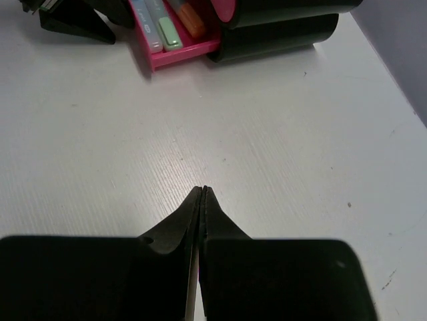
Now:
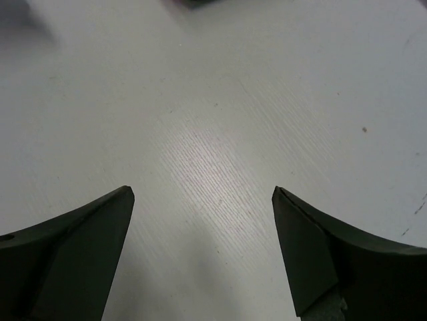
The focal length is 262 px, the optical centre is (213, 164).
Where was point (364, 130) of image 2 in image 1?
[349, 205]
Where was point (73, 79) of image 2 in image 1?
[94, 110]
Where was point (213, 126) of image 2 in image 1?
[218, 180]
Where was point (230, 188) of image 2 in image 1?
hidden
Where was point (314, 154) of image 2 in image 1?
[304, 220]
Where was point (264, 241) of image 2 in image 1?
hidden
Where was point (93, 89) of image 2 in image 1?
[112, 124]
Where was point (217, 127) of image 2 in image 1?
[222, 181]
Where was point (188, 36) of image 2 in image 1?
[209, 90]
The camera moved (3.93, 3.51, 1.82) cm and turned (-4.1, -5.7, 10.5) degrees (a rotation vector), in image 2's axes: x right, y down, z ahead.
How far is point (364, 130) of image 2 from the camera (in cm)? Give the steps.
Same point in image 1: (349, 205)
Lens distortion: small
Without the rotation = (349, 205) rotated by (4.1, 5.7, -10.5) degrees = (387, 159)
Shift in y = 159 − 130 = 29 px
Pixels from centre = 159 − 164 = -5 px
Depth = (focal length × move down − pixels from centre × move ahead) / shift = (262 × 3.51 − (-5) × 1.82) / 29 = (919.62 − (-9.1)) / 29 = 928.72 / 29 = 32.0 cm
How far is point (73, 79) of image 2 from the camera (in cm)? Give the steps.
Same point in image 1: (94, 110)
Lens distortion: small
Without the rotation = (94, 110) rotated by (4.1, 5.7, -10.5) degrees = (113, 113)
Shift in x = 113 − 73 = 40 px
Pixels from centre = 113 − 213 = -100 px
Depth = (focal length × move right − pixels from centre × move ahead) / shift = (262 × 3.93 − (-100) × 1.82) / 40 = (1029.66 − (-182)) / 40 = 1211.66 / 40 = 30.3 cm
